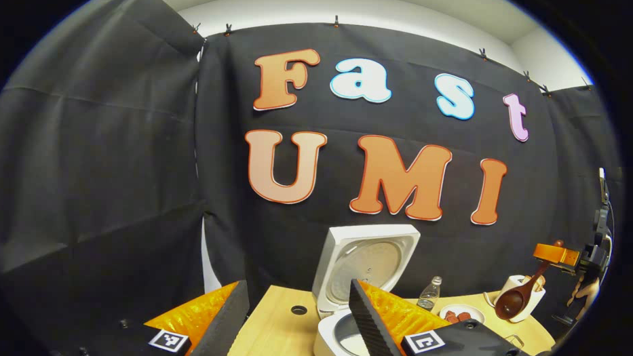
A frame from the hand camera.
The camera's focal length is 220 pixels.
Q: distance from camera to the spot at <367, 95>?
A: Maybe 76.7 cm.
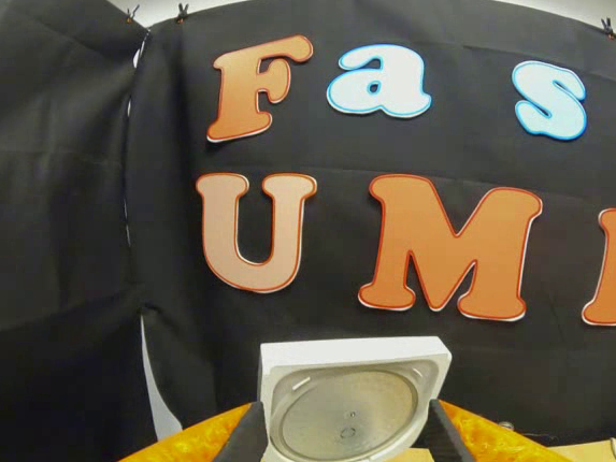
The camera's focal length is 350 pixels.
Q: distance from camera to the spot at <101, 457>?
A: Maybe 60.7 cm.
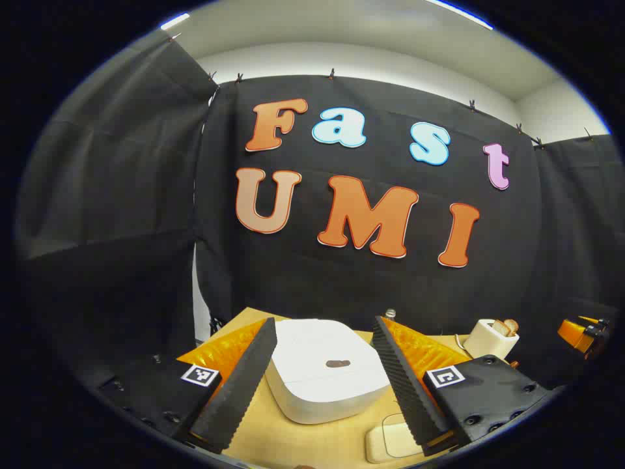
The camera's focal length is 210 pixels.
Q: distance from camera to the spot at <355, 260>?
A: Maybe 81.3 cm.
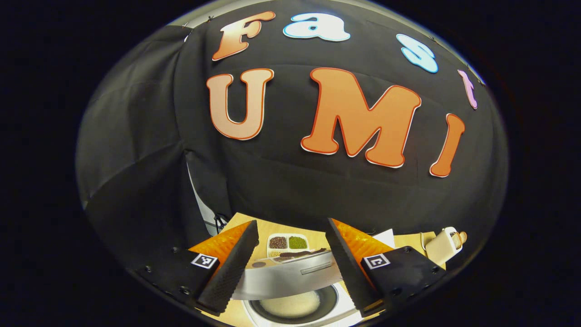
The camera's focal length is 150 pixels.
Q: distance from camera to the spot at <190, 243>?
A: Maybe 69.5 cm.
